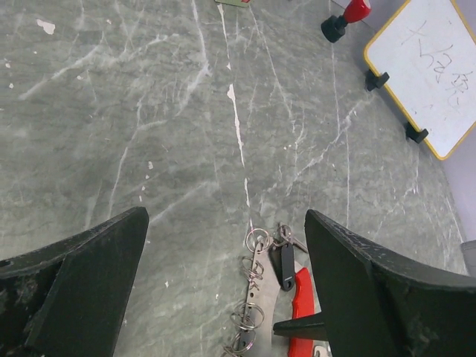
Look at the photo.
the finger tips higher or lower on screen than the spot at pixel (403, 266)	higher
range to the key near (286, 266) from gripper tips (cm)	16.9
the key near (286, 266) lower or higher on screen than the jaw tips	lower
